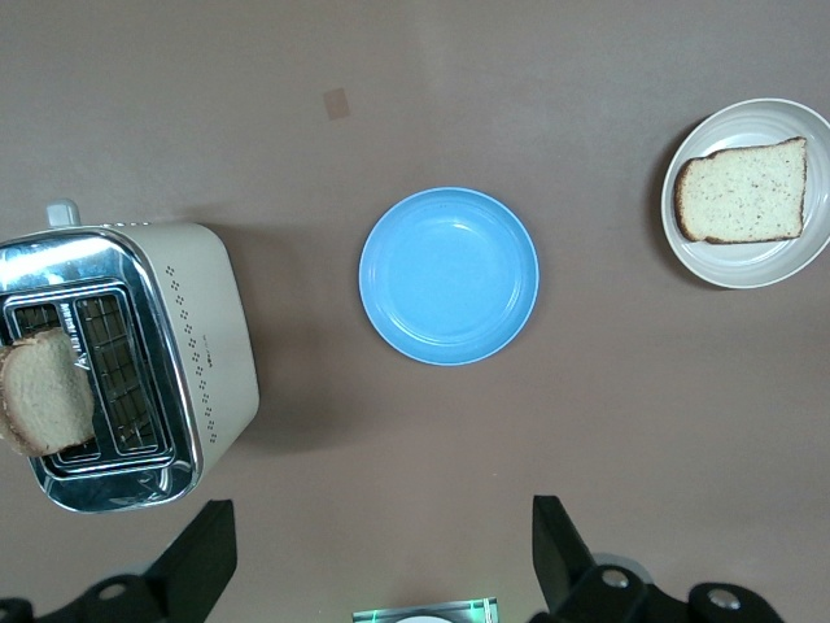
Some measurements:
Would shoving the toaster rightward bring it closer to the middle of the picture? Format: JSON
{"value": "yes"}
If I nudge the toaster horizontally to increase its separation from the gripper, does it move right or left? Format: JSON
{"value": "left"}
